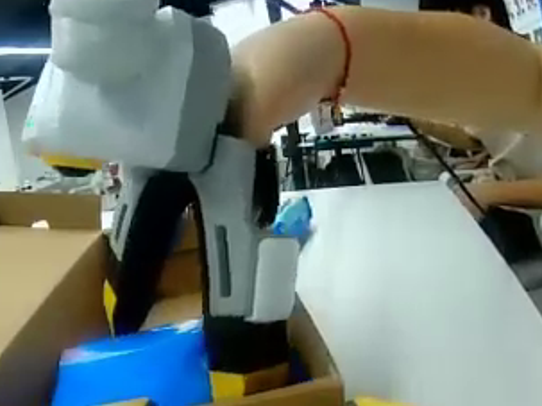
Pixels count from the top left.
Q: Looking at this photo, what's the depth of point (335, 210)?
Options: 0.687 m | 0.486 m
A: 0.687 m
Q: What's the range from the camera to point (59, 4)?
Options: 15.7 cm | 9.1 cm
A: 9.1 cm
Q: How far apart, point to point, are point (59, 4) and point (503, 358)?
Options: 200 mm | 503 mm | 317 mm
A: 317 mm
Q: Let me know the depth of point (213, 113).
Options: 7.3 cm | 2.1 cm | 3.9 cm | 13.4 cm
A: 13.4 cm
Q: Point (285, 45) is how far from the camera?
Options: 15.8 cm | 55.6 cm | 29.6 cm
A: 15.8 cm
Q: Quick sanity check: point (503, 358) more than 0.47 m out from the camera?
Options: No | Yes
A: No
